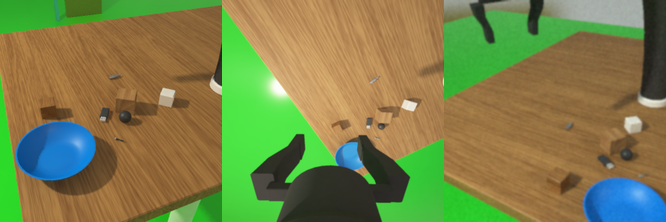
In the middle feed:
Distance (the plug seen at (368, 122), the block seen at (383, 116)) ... 0.06 m
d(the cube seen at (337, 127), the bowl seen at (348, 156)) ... 0.17 m
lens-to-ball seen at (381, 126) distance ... 0.43 m
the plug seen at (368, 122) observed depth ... 0.44 m
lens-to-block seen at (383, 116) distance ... 0.40 m
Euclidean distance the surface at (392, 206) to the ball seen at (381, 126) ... 2.33 m
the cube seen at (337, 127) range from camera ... 0.42 m
